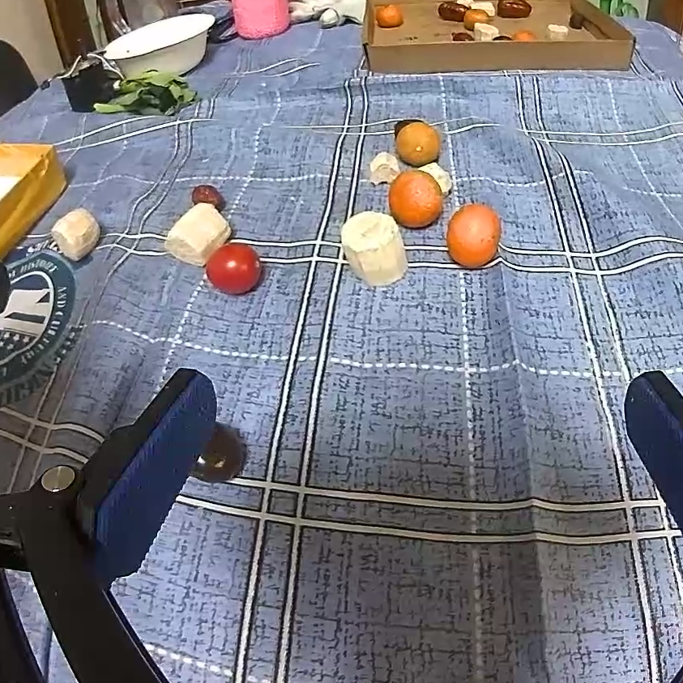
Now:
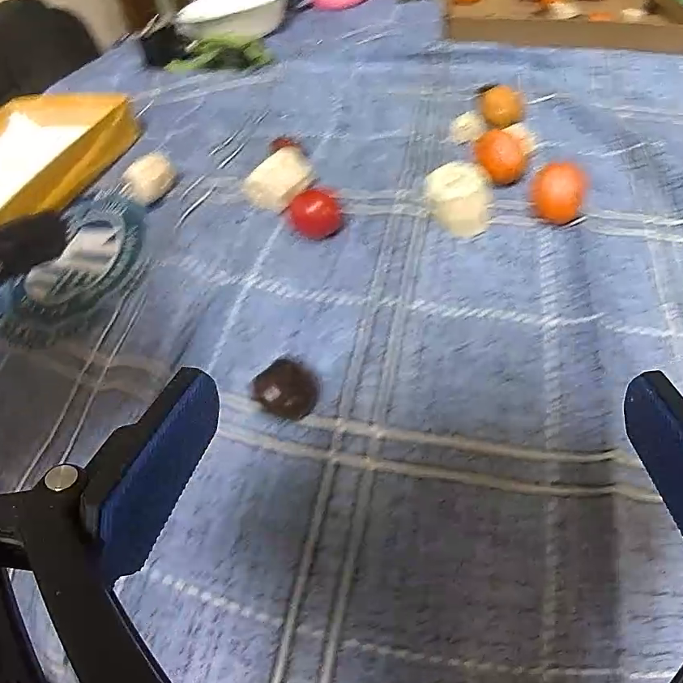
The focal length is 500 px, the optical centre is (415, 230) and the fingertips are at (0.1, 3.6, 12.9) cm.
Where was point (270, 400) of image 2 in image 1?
[200, 463]
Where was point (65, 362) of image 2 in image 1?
[10, 426]
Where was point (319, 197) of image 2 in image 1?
[239, 249]
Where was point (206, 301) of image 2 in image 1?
[135, 363]
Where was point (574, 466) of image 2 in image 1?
[495, 515]
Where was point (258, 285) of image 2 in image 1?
[183, 344]
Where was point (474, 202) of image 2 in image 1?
[389, 250]
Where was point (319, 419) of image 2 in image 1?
[248, 479]
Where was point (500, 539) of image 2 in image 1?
[426, 589]
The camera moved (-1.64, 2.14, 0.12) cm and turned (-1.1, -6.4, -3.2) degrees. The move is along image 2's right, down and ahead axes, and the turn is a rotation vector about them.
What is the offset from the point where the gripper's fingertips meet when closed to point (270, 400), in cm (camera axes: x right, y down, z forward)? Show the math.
In image 1: (200, 463)
Lens distortion: too large to triangulate
Estimated depth ≈ 19.4 cm
Right of the camera ≈ -6.1 cm
Down from the camera ≈ 7.1 cm
From the fingertips = (right, down, depth) − fingertips = (-6.1, 7.1, 19.4) − (0.1, 3.6, 12.9) = (-6.2, 3.5, 6.5) cm
Is that point where the fingertips would close? no
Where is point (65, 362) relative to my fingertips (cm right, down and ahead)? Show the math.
In image 1: (10, 426)
Lens distortion: too large to triangulate
Estimated depth ≈ 22.0 cm
Right of the camera ≈ -19.4 cm
Down from the camera ≈ 7.3 cm
From the fingertips = (right, down, depth) − fingertips = (-19.4, 7.3, 22.0) − (0.1, 3.6, 12.9) = (-19.5, 3.7, 9.1) cm
Is that point where the fingertips would close? no
